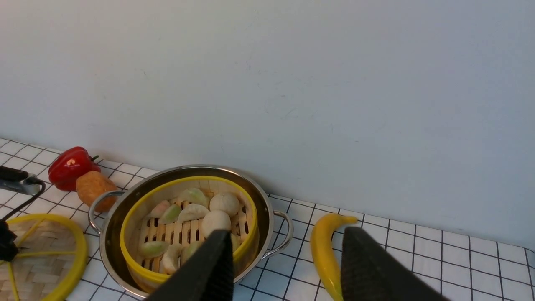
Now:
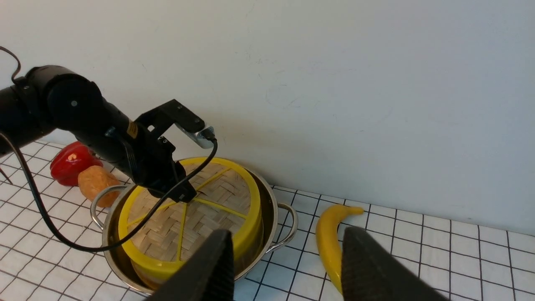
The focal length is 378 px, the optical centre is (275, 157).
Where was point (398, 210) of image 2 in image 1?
[391, 220]
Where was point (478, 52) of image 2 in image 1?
[469, 67]
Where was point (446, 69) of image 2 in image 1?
[438, 83]
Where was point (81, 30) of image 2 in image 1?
[85, 38]
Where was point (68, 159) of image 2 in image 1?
[67, 164]
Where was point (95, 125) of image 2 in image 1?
moved
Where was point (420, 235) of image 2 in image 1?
[412, 245]
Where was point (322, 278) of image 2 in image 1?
[316, 285]
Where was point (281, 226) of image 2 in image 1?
[276, 234]
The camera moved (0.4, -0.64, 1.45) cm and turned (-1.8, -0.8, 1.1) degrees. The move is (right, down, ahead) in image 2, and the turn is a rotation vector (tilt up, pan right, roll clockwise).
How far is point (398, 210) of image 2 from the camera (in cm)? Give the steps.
In image 1: (391, 220)
Lens distortion: small
Corrected for the turn = (391, 220) rotated by (1.8, 0.8, -1.1) degrees = (397, 206)
Disparity in y = 206 − 210 = -4 px, too small to triangulate
Estimated depth ≈ 71.5 cm
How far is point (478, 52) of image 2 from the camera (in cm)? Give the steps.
In image 1: (469, 67)
Lens distortion: small
Corrected for the turn = (469, 67) rotated by (1.8, 0.8, -1.1) degrees = (475, 50)
Disparity in x = 475 − 478 = -3 px, too small to triangulate
Estimated depth ≈ 48.9 cm
